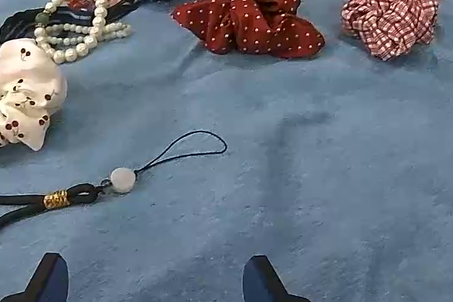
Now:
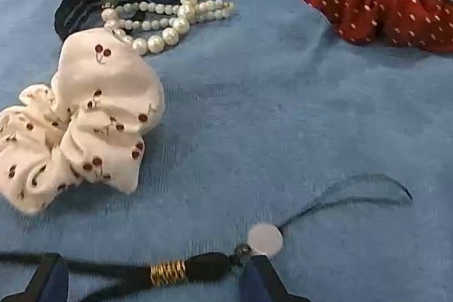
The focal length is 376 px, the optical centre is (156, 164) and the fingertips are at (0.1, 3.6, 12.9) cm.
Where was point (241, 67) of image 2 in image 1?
[129, 72]
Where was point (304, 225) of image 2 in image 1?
[154, 172]
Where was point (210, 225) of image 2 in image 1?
[90, 174]
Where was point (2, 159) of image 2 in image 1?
out of view
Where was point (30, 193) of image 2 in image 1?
out of view
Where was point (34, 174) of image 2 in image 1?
out of view
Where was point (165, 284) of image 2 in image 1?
[53, 207]
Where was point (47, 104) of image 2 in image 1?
out of view
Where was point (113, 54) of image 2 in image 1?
[32, 54]
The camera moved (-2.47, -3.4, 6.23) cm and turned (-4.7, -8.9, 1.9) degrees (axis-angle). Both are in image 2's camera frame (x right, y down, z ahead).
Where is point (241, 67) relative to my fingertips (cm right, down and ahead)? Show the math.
Match in image 1: (129, 72)
Lens distortion: too large to triangulate
Depth by eye ~ 17.3 cm
Right of the camera ~ 4.1 cm
Down from the camera ~ -4.6 cm
From the fingertips = (right, down, depth) - fingertips = (4.1, -4.6, 17.3) - (0.1, 3.6, 12.9) = (4.0, -8.2, 4.4) cm
Would closing now pinch that exact spot? no
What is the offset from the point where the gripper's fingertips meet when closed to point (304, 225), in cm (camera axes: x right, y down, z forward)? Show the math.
Match in image 1: (154, 172)
Lens distortion: too large to triangulate
Depth by eye ~ 12.4 cm
Right of the camera ~ 5.2 cm
Down from the camera ~ 2.1 cm
From the fingertips = (right, down, depth) - fingertips = (5.2, 2.1, 12.4) - (0.1, 3.6, 12.9) = (5.1, -1.5, -0.5) cm
Would closing now pinch that exact spot? no
